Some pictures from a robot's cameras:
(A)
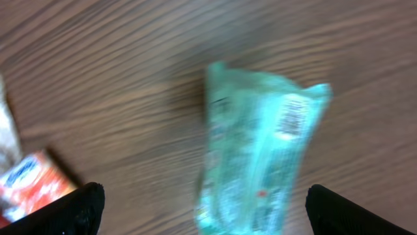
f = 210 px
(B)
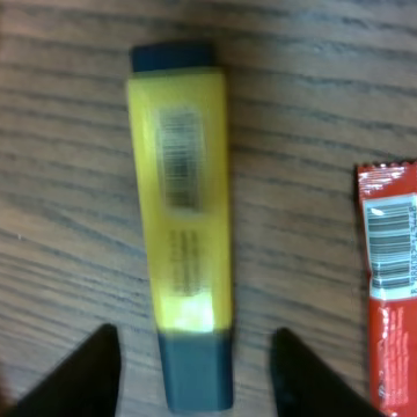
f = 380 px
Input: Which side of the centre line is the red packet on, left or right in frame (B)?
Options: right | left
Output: right
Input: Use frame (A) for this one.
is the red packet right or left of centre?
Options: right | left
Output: left
